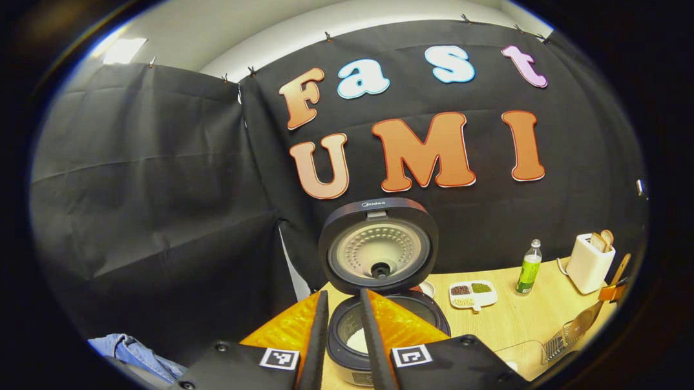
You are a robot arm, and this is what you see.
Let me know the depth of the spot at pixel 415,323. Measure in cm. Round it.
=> Roughly 9 centimetres from the viewpoint.
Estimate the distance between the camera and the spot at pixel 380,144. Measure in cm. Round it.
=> Roughly 79 centimetres.
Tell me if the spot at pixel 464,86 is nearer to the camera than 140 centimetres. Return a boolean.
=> True
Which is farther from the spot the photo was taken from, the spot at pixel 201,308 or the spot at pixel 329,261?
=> That would be the spot at pixel 201,308.
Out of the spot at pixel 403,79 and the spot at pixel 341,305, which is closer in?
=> The spot at pixel 341,305 sits closer.
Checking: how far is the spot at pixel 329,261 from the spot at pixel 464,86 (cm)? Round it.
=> About 82 centimetres apart.
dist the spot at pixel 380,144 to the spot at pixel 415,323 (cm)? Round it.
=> They're about 77 centimetres apart.
